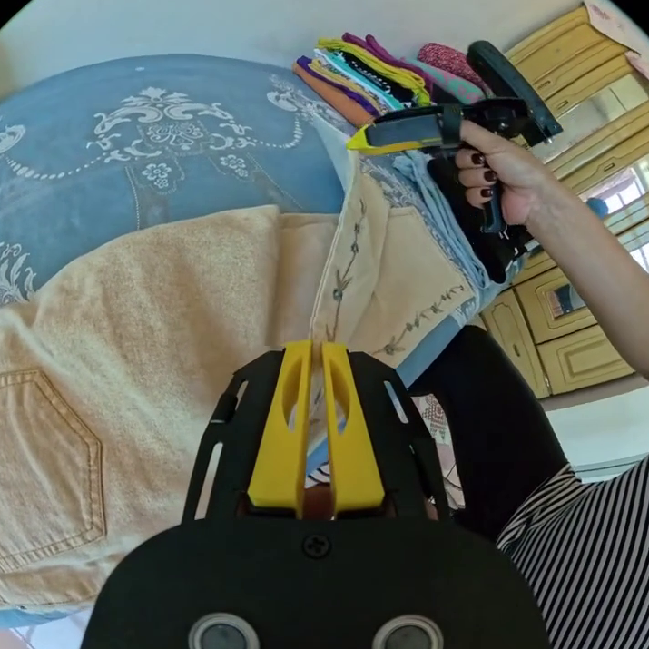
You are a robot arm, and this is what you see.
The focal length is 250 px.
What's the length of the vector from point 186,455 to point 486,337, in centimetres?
Approx. 61.2 cm
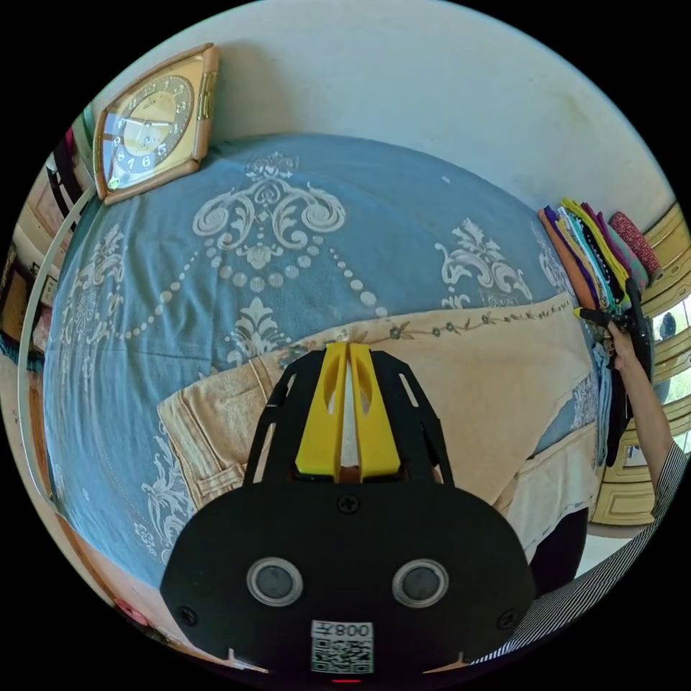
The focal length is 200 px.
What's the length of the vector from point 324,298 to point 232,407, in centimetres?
Approx. 18.9 cm
